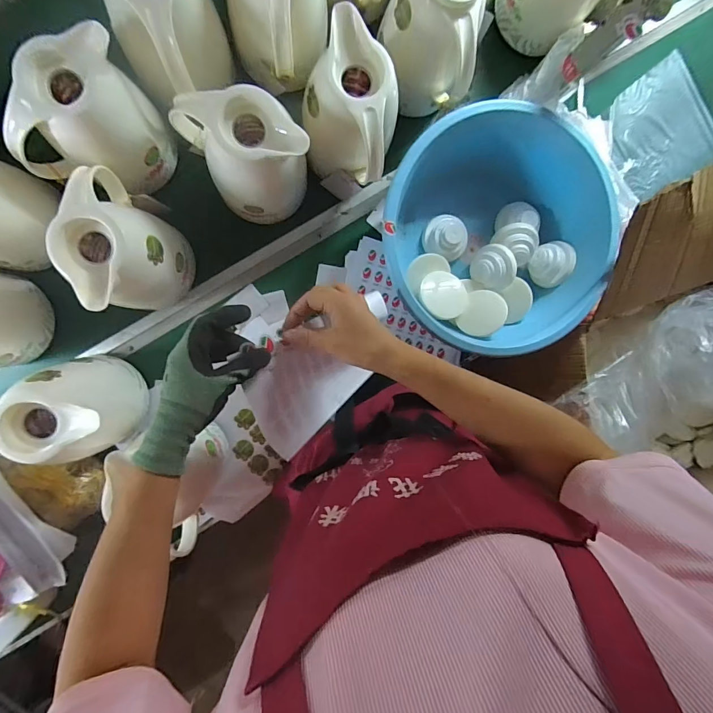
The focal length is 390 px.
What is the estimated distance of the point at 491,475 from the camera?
326mm

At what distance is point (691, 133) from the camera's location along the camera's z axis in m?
0.766

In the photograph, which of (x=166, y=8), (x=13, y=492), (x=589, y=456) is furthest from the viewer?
(x=13, y=492)

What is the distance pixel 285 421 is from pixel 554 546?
342 mm

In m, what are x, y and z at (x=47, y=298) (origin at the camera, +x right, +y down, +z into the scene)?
(-0.500, -0.094, 0.629)

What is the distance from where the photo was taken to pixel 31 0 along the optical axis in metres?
0.632

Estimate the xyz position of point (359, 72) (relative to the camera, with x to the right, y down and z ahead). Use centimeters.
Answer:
(0.4, -36.4, 49.8)

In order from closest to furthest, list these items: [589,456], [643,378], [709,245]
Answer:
[589,456], [709,245], [643,378]

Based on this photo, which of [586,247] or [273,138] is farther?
[586,247]

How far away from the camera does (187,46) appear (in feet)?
1.609

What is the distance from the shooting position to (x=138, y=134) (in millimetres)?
534

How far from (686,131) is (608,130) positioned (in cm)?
17.5

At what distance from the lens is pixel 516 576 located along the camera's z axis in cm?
21.4

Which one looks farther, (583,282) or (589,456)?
(583,282)

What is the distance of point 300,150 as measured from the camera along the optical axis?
1.618 feet

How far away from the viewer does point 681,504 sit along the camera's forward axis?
0.299 metres

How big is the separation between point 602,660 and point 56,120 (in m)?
0.688

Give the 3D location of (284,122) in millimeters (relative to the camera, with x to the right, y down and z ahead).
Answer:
(-89, -292, 485)

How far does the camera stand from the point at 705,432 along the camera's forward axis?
3.400ft

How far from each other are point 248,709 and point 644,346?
82.9 centimetres

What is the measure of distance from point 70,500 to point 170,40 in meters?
0.655

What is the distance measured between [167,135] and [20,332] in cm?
36.4

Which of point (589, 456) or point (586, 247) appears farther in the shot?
point (586, 247)
